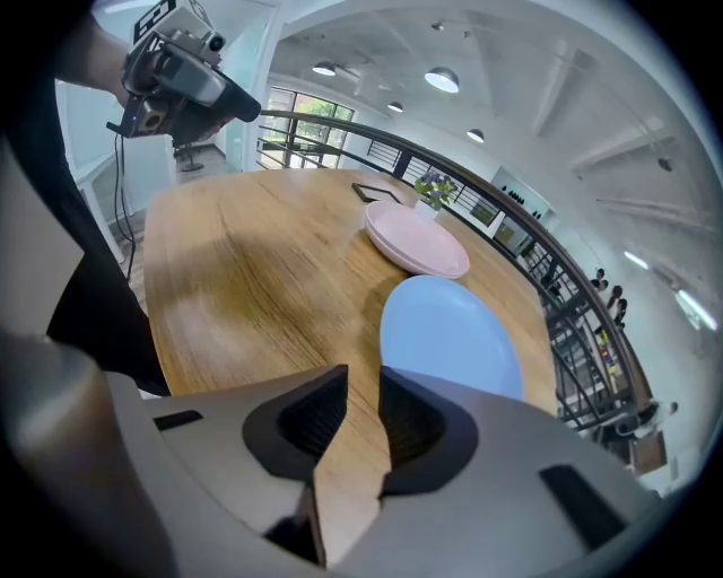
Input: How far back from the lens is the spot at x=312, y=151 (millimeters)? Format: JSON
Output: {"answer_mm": 4371}
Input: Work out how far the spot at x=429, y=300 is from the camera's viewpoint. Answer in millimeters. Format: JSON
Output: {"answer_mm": 252}
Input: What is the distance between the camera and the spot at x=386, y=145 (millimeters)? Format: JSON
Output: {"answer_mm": 885}
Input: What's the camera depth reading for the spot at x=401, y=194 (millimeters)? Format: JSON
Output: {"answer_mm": 639}
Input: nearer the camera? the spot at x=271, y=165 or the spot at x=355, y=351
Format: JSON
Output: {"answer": "spot at x=355, y=351"}
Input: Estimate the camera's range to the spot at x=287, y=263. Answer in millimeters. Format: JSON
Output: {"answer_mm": 228}
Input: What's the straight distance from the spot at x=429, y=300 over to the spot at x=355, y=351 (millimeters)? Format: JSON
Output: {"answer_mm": 140}
